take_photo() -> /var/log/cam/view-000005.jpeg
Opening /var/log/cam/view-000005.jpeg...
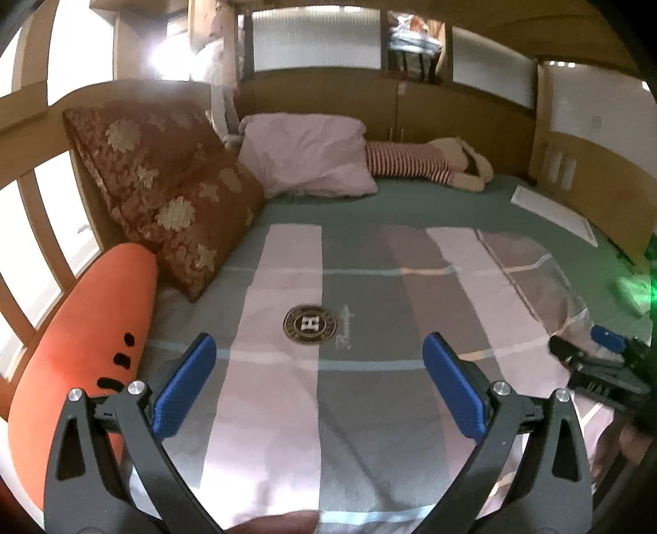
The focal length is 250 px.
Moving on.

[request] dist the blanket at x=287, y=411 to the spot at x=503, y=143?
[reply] About 70.3 inches
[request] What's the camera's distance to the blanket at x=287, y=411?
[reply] About 10.5 inches
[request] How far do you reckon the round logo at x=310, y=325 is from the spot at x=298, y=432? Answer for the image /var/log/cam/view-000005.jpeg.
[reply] About 6.7 inches
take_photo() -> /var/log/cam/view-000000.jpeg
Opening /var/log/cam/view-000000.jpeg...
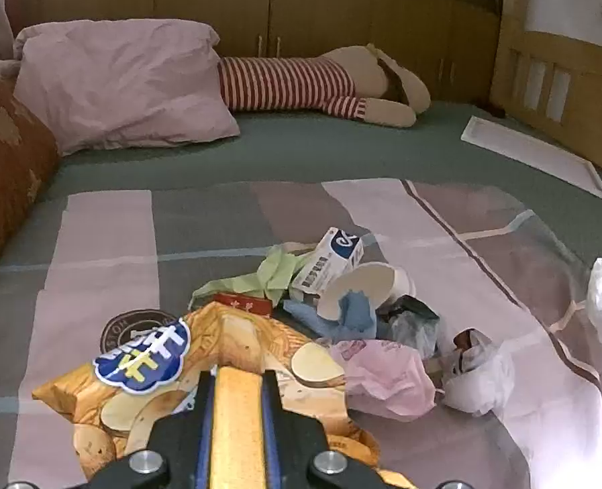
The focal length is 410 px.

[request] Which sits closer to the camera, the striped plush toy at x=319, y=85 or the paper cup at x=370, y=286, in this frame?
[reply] The paper cup
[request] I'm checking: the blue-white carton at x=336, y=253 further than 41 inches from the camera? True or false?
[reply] False
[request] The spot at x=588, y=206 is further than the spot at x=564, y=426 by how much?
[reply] About 21.4 inches
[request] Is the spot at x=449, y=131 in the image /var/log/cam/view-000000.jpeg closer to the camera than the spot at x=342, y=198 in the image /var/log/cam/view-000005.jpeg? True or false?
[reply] False
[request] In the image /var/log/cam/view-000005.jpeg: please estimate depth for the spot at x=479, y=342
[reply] About 13.1 inches
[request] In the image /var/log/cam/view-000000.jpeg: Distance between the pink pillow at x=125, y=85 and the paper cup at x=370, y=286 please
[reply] About 27.1 inches
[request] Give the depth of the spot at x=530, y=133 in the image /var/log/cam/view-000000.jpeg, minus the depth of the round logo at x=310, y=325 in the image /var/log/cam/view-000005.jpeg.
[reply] 39.8 inches
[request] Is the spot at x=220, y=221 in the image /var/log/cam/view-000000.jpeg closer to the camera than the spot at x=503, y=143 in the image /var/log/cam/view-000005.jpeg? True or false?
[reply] True
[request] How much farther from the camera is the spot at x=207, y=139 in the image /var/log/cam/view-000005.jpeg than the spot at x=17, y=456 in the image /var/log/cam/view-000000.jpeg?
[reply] 12.6 inches
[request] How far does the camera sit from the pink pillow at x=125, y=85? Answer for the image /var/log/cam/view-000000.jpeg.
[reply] About 29.8 inches
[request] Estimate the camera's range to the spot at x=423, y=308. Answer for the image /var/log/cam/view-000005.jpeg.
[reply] About 15.8 inches
